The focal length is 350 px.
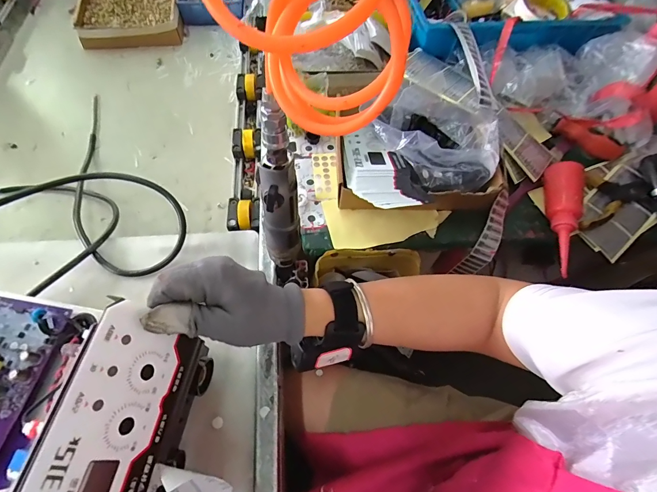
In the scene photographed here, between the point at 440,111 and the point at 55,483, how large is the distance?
54.8 centimetres

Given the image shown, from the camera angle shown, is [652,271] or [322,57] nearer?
[322,57]

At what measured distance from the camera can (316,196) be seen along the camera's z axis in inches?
19.56

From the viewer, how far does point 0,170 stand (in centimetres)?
60.0

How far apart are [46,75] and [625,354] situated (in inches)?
40.06

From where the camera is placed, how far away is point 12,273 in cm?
44.1

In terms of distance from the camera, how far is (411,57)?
55.7cm

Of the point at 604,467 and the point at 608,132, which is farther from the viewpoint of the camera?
the point at 608,132

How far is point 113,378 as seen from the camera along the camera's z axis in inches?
8.74

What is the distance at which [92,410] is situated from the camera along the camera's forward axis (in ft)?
0.691

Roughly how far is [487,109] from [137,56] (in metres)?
0.739

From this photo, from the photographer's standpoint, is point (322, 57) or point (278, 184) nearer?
point (278, 184)

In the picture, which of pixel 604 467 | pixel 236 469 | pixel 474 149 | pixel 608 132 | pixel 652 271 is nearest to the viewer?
pixel 604 467

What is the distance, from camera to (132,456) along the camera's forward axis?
231mm

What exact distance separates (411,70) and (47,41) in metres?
0.812

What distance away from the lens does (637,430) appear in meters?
0.218

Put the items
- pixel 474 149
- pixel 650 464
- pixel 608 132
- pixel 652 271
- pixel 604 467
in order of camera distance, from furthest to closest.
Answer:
pixel 652 271
pixel 608 132
pixel 474 149
pixel 604 467
pixel 650 464

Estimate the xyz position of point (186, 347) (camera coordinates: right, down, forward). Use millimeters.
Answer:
(-113, 80, 273)

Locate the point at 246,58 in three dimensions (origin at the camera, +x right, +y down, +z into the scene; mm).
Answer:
(-168, -385, 708)

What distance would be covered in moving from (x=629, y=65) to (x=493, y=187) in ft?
0.952

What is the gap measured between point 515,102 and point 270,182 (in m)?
0.450

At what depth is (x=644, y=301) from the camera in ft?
0.818

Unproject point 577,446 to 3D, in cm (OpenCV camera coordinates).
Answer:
(18.4, 14.9, 25.7)
